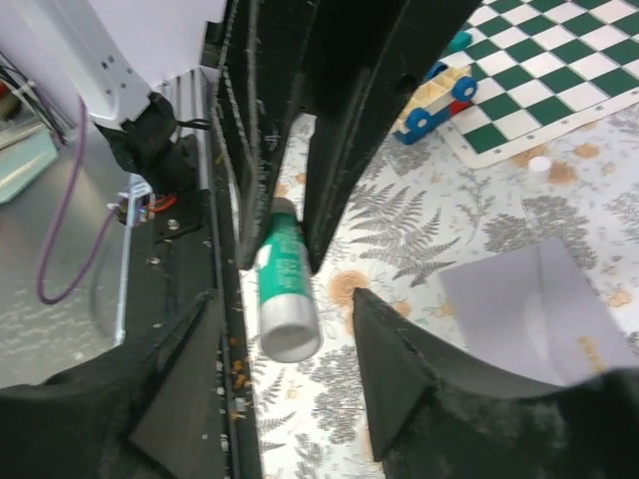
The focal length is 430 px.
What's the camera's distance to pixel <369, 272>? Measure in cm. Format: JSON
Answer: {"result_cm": 44.3}
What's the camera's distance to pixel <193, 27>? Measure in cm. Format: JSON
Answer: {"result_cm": 75.1}
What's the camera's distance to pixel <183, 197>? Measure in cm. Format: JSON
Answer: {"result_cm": 58.3}
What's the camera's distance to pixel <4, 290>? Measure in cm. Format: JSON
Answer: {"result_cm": 59.4}
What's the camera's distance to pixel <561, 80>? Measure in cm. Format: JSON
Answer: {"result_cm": 51.8}
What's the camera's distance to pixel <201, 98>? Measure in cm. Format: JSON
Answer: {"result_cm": 73.4}
